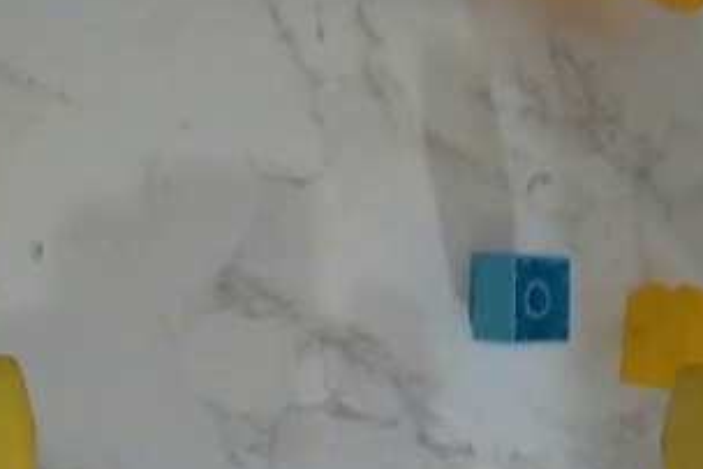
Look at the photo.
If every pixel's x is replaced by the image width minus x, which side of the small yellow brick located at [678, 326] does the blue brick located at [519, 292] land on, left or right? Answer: Right
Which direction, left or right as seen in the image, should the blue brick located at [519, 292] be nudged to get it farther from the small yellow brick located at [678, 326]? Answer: Left
